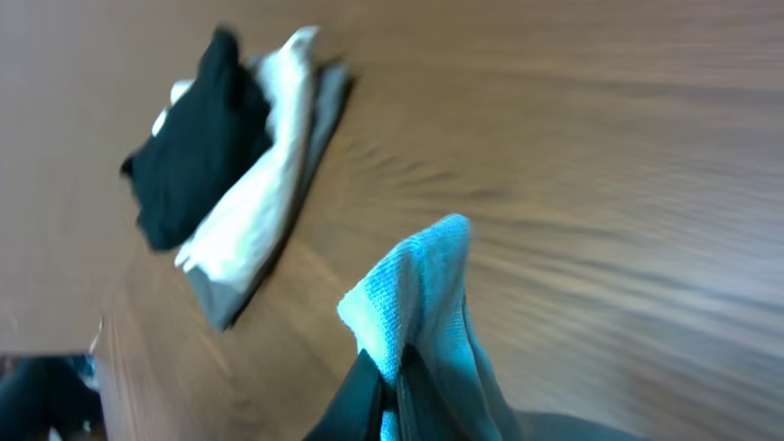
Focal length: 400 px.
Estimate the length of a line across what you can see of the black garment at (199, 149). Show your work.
Real span: about 21.5 cm
Endpoints: (143, 230), (251, 76)
Span in the image = sqrt((251 - 143)^2 + (230 - 76)^2) = 188 px
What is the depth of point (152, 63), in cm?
66.6
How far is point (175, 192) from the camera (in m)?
0.42
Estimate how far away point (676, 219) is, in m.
0.21
